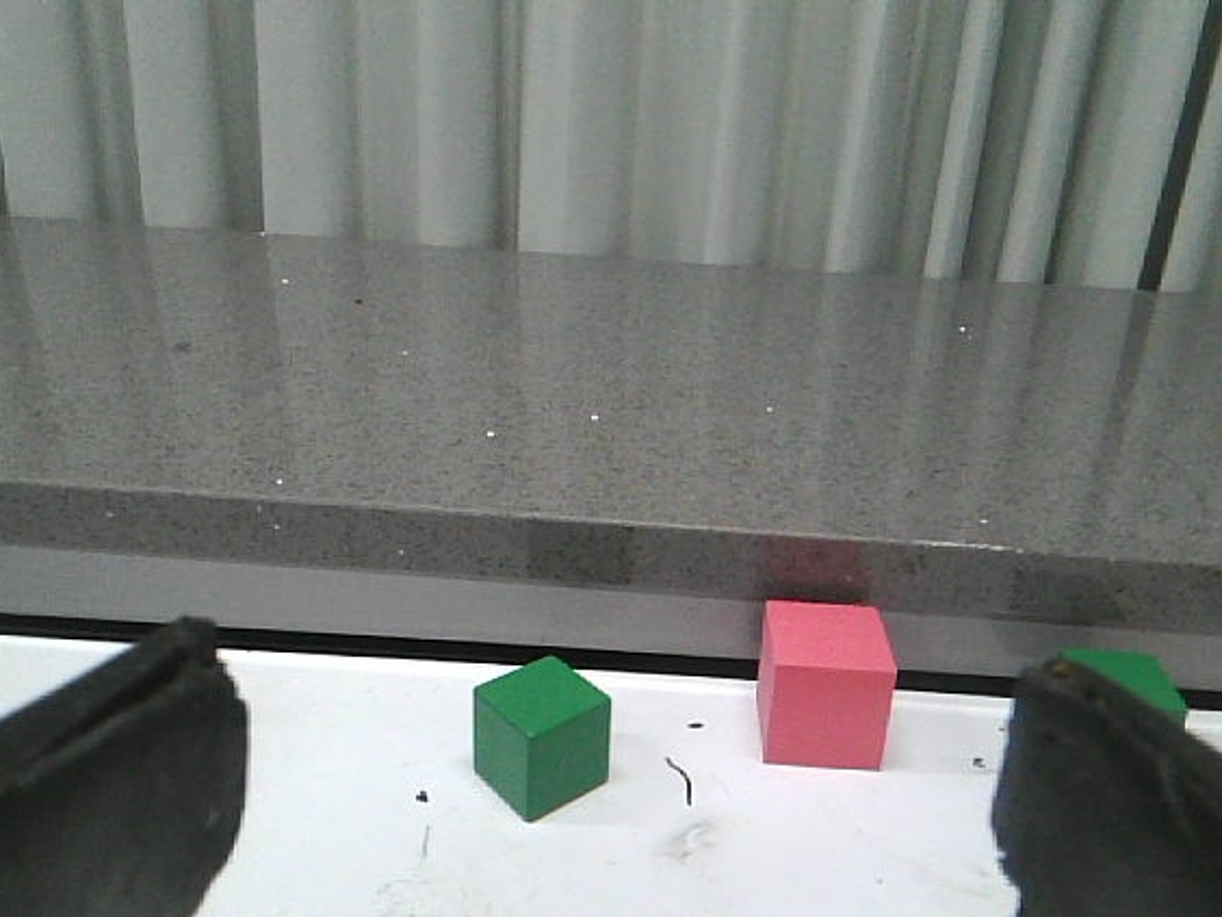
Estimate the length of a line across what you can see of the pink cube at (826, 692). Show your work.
True span ≈ 8.1 cm
Edge pixels: (821, 766), (832, 606)
Span in the image = √((832 - 821)² + (766 - 606)²) = 160 px
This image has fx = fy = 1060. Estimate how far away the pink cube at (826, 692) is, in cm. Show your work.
Depth = focal length × true span / span in the image = 1060 × 8.1 / 160 = 53.7 cm
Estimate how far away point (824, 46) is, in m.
1.08
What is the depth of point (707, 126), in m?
1.10
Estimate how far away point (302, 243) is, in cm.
110.3
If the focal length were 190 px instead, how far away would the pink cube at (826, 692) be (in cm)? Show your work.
Depth = focal length × true span / span in the image = 190 × 8.1 / 160 = 9.6 cm
